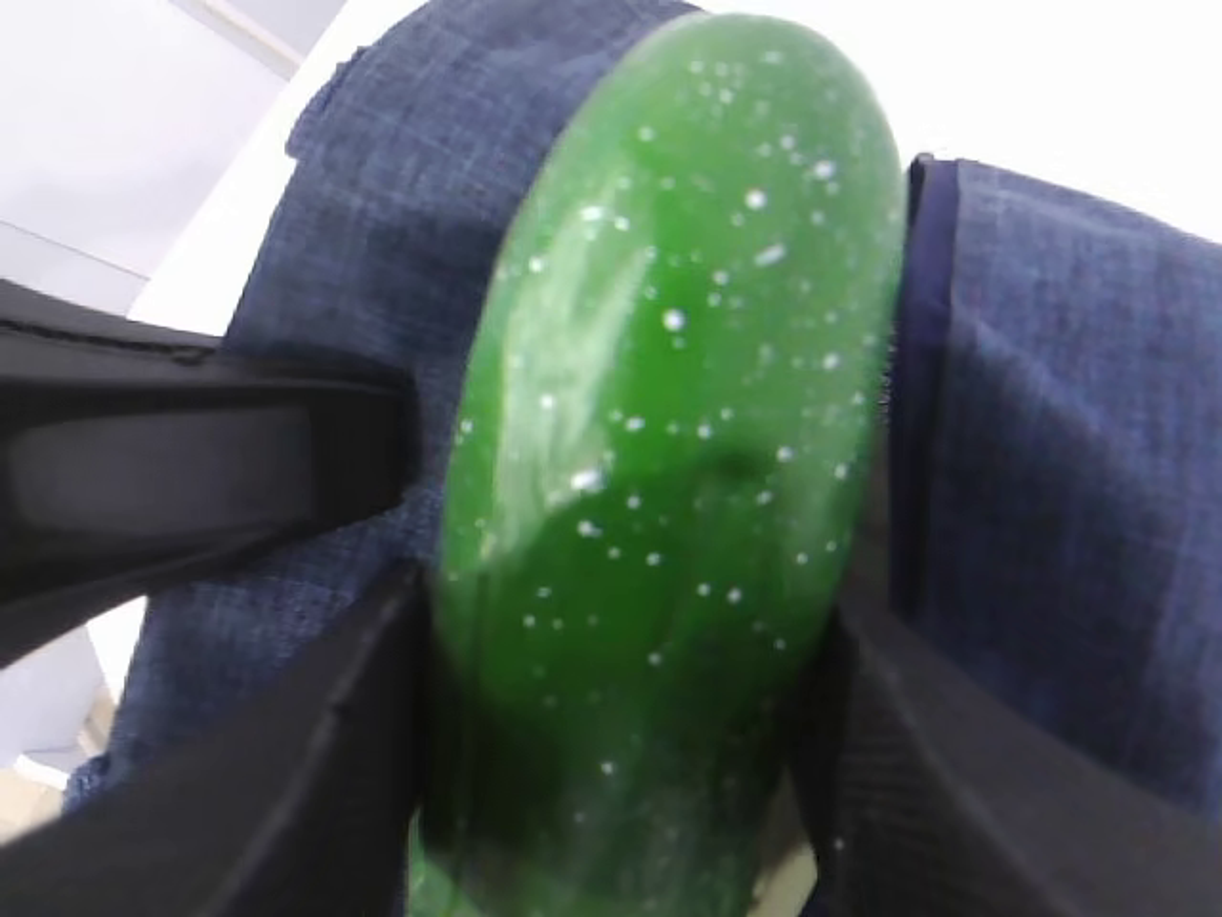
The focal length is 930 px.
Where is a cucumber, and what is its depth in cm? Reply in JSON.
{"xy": [676, 371], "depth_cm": 8.2}
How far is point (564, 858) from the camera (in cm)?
9.5
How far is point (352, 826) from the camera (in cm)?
8.6
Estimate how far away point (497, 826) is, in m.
0.10
